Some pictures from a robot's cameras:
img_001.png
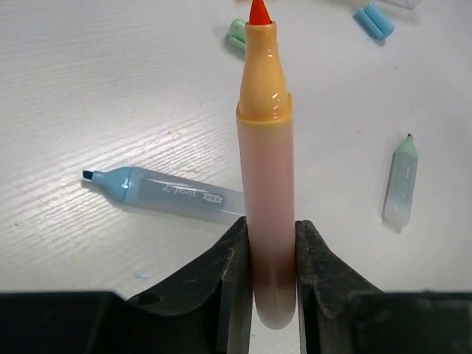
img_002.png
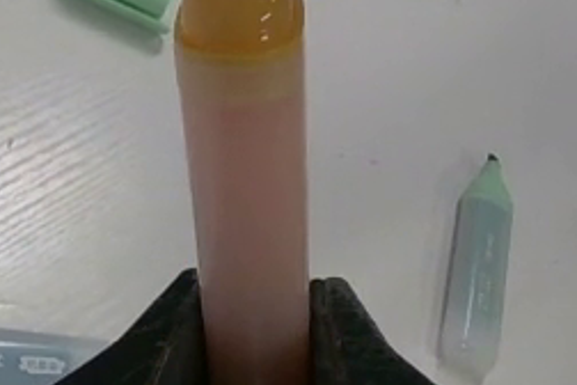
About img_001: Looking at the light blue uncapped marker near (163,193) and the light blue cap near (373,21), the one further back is the light blue cap.
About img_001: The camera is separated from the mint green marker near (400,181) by 35.0 centimeters.
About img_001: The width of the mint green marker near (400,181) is 2.5 centimeters.
